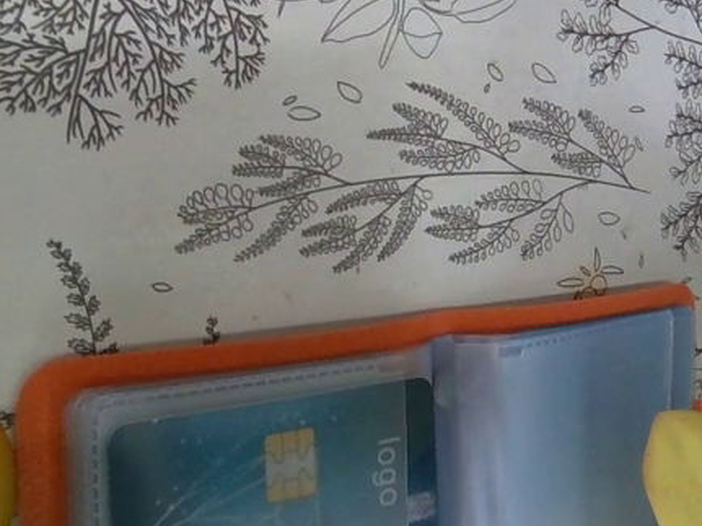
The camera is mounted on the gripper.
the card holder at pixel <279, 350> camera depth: 112 mm.
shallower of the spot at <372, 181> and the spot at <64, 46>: The spot at <64, 46>.
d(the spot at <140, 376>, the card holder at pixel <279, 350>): 24 mm.
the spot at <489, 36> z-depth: 131 mm.
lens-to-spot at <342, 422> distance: 106 mm.
